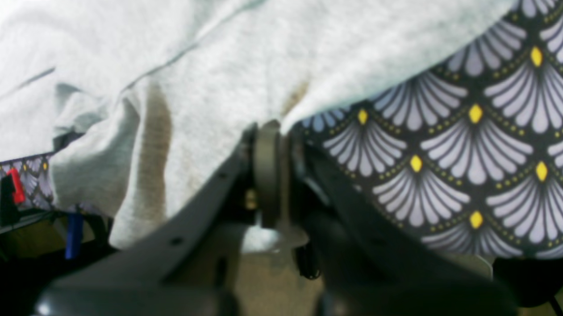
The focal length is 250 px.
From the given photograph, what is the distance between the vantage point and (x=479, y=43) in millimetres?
85

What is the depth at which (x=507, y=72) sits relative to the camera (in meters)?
0.084

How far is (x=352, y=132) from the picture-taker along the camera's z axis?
105mm

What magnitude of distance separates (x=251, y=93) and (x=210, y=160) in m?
0.041

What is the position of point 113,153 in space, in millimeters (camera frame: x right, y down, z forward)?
(-102, -3, 147)

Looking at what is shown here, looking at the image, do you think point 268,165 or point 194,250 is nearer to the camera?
point 194,250

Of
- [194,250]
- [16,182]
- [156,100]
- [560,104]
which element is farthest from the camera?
[16,182]

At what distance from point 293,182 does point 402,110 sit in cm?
5.2

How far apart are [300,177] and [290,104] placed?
37 millimetres

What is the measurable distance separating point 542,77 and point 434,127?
0.035 m

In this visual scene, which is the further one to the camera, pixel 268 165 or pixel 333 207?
pixel 268 165

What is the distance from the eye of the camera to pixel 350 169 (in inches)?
4.19

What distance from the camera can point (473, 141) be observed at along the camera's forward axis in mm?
90

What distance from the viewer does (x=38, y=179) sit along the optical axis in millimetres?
202

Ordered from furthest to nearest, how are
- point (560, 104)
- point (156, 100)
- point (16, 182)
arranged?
1. point (16, 182)
2. point (156, 100)
3. point (560, 104)

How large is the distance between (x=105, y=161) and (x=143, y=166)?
0.032 m

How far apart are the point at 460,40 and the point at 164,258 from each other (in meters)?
0.112

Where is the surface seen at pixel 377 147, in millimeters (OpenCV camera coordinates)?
(40, -4, 102)

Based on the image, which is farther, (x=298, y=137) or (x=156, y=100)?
(x=156, y=100)

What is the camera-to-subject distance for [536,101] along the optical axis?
0.082 meters

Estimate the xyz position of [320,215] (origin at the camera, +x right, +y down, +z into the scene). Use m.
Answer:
(0.013, 0.019, 0.080)

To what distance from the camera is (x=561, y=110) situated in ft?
0.260

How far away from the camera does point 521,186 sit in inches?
3.39
